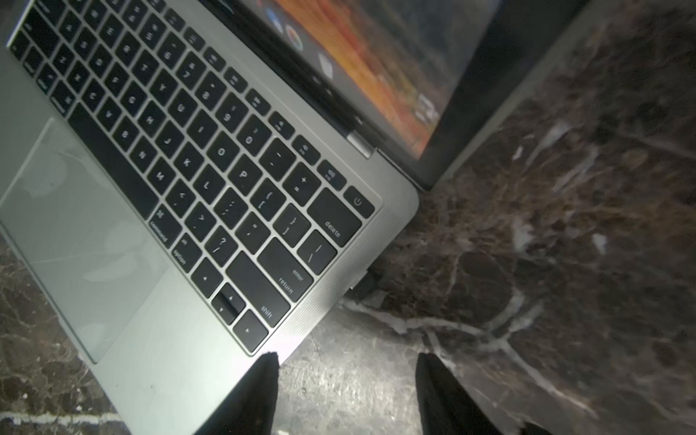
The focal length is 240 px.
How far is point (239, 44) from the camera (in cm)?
14.0
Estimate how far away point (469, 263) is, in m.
0.117
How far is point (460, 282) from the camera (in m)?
0.118
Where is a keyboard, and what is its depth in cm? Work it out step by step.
Pixel: (228, 185)
Endpoints: (123, 195), (248, 82)
Apparent size = sqrt((248 - 123)^2 + (195 - 82)^2) = 169 px
Physical size: about 10.6 cm
Distance from the camera = focal length * physical size / apparent size = 240 * 10.6 / 169 = 15.1 cm
